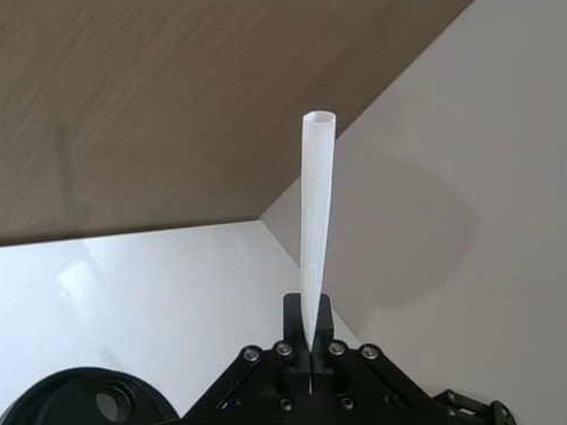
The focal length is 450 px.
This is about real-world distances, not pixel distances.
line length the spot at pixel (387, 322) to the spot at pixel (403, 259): 9.4 centimetres
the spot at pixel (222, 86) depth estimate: 35.2 centimetres
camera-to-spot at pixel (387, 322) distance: 64.5 centimetres
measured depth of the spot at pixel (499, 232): 57.6 centimetres
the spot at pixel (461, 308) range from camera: 60.1 centimetres
